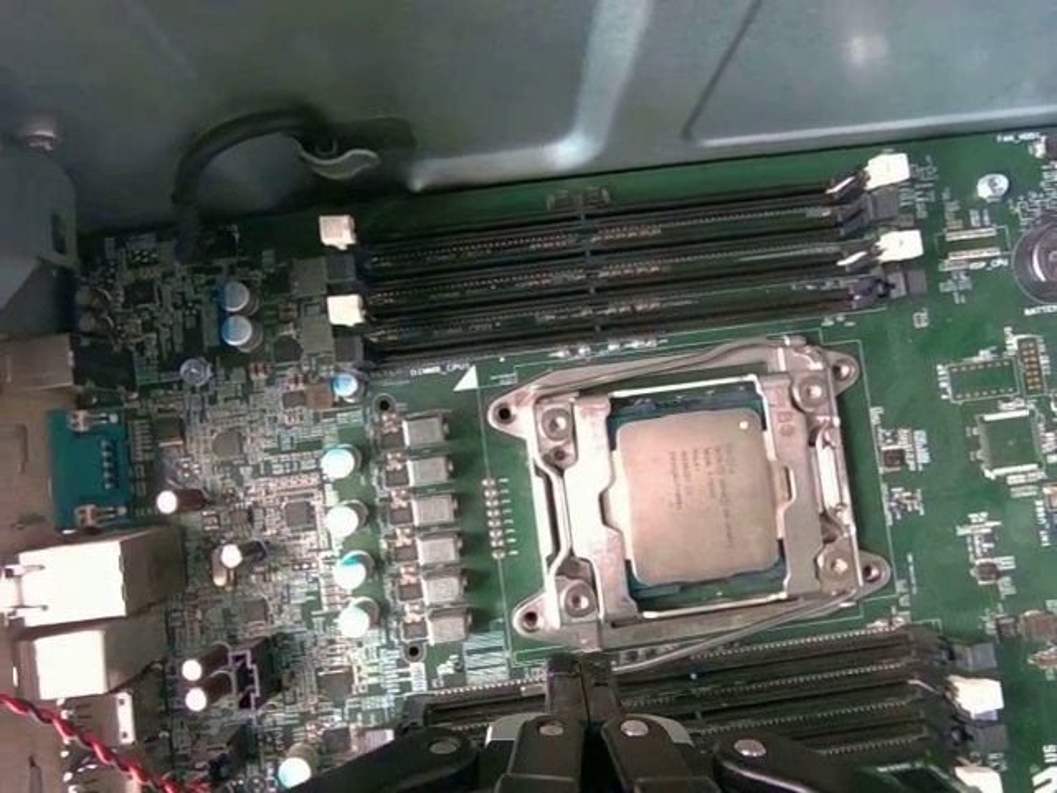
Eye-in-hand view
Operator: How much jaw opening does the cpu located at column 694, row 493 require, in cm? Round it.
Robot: Roughly 4 cm.
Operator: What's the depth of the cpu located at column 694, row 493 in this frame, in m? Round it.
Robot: Roughly 0.17 m.
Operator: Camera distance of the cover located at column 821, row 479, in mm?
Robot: Roughly 174 mm.
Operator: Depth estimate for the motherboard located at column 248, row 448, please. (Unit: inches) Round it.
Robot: Roughly 7 in.
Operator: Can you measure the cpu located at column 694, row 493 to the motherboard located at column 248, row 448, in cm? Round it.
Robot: Roughly 12 cm.
